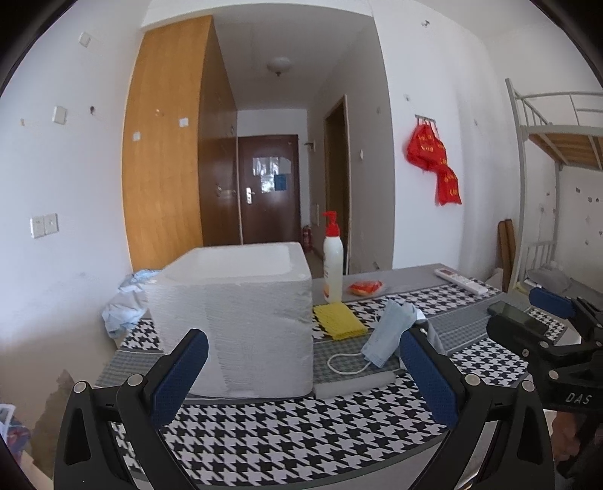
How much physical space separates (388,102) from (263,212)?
2.928 m

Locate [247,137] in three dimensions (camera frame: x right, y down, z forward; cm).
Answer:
(-96.2, -212.2, 346.8)

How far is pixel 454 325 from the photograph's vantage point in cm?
37.7

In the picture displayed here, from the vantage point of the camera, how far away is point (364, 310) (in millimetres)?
475

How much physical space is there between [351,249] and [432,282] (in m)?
1.733

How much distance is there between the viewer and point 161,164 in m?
1.197

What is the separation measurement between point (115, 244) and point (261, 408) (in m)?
1.489

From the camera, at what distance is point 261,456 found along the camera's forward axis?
17.4cm

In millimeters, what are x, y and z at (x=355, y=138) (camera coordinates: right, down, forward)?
(482, -1148, 1892)

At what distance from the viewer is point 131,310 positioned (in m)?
0.943

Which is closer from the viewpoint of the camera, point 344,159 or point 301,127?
point 344,159

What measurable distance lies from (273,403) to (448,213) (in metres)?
1.832

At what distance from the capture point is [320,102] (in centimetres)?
269.4

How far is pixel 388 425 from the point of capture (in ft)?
0.662

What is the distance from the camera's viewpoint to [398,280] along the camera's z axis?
24.47 inches

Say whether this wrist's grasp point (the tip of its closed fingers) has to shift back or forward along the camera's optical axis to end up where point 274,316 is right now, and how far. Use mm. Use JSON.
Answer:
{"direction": "forward", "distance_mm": 90}

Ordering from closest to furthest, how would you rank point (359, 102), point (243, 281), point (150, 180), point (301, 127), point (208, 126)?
1. point (243, 281)
2. point (150, 180)
3. point (208, 126)
4. point (359, 102)
5. point (301, 127)

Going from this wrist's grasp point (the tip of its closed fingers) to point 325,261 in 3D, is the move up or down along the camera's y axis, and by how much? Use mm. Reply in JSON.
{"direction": "up", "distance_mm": 37}

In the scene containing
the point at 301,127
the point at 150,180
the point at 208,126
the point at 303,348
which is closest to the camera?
the point at 303,348

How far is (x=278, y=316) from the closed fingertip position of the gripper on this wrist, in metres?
0.096

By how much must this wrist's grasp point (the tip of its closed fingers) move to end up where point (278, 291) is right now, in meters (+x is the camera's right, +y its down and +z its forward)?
(-0.023, -0.007, 0.083)

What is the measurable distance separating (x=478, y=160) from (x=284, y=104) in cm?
310.1

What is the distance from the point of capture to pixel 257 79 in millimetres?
2258

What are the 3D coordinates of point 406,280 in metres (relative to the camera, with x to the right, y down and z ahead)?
(0.294, 0.053, 0.619)

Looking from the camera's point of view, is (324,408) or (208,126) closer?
(324,408)

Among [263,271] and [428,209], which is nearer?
[263,271]

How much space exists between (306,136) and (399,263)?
10.149ft
